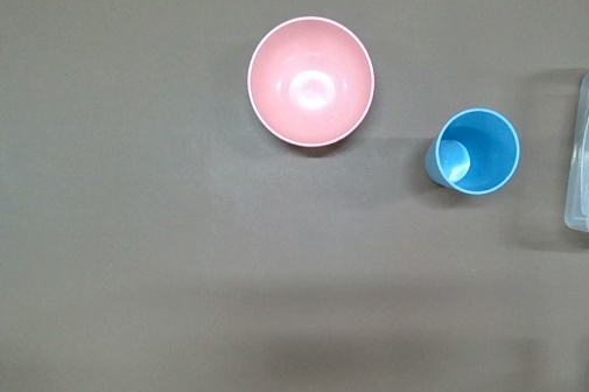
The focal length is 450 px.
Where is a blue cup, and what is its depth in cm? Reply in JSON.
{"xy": [472, 156], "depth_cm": 53.1}
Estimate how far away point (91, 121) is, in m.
0.532
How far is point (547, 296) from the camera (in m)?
0.565
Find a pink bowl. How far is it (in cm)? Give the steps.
Position in the image: (309, 67)
Endpoints: (310, 16), (310, 146)
Span in the image = 146 − 16 = 130 px
Actual span ≈ 13.5 cm
Distance = focal length × actual span / span in the image = 450 × 13.5 / 130 = 46.7 cm
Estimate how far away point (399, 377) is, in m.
0.571
